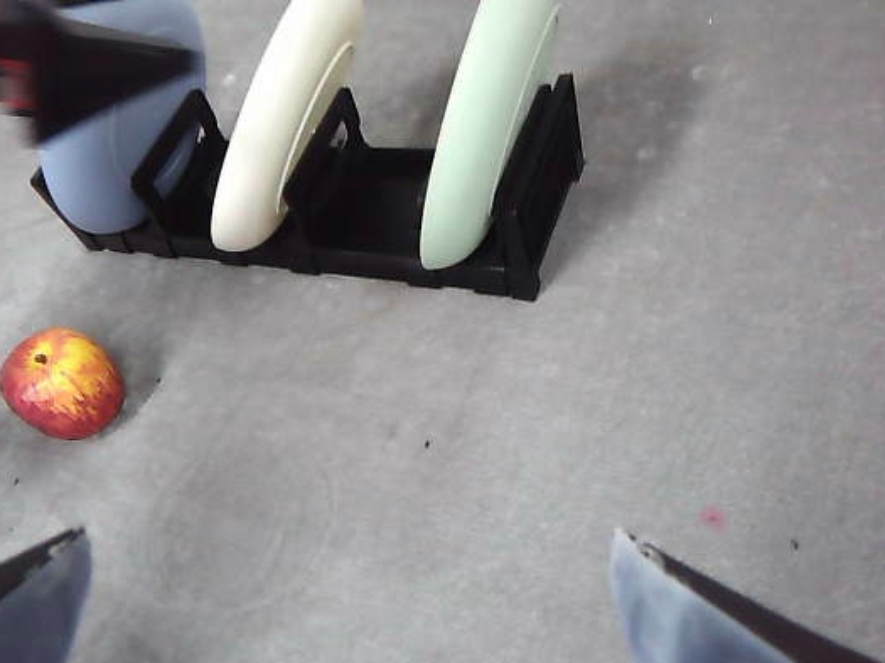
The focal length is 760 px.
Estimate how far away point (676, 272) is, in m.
0.462
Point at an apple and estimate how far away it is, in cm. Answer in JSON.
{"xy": [61, 380], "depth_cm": 49.4}
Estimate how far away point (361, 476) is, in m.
0.458
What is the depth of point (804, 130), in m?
0.485
